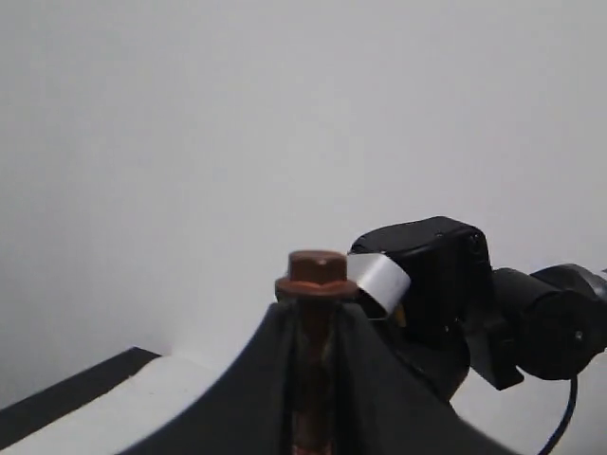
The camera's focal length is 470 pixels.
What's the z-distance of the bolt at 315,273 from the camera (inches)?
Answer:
4.6 inches
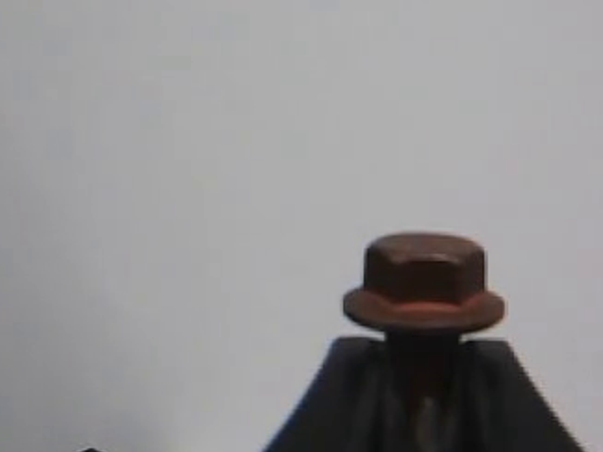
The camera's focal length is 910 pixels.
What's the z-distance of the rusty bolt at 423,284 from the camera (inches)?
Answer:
4.4 inches
